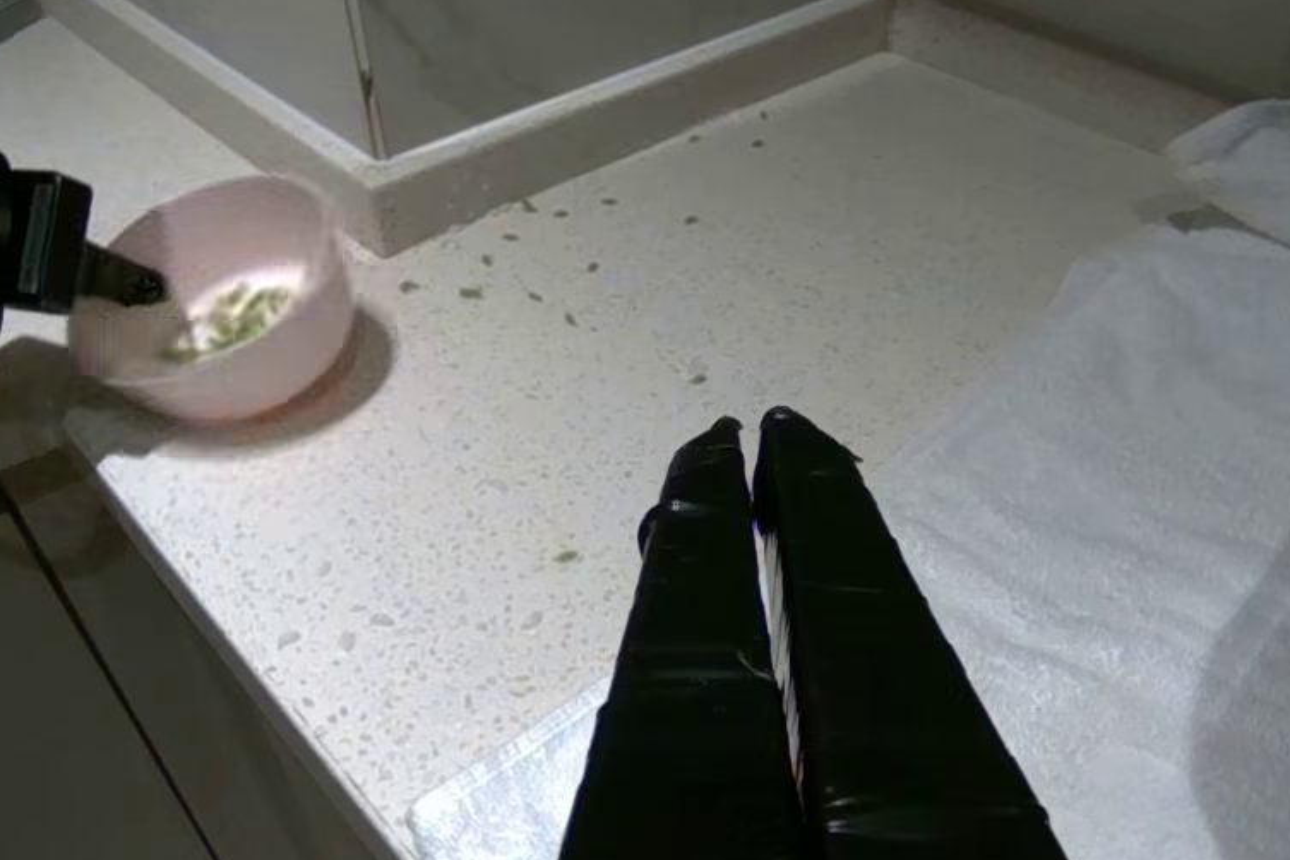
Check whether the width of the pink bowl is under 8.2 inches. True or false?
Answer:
True
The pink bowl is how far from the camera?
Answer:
Approx. 20.8 inches
